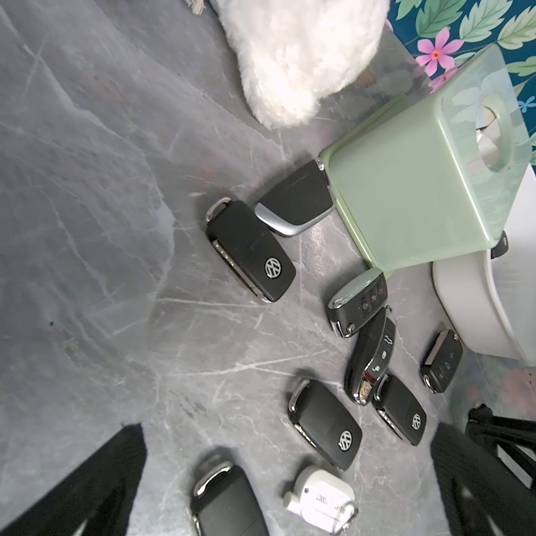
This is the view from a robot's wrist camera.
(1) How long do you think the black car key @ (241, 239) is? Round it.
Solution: 7 cm or so.
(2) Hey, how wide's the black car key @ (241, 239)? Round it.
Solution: 3 cm
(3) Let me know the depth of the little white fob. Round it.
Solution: About 20 cm.
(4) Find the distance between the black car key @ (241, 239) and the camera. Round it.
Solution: Somewhere near 18 cm.
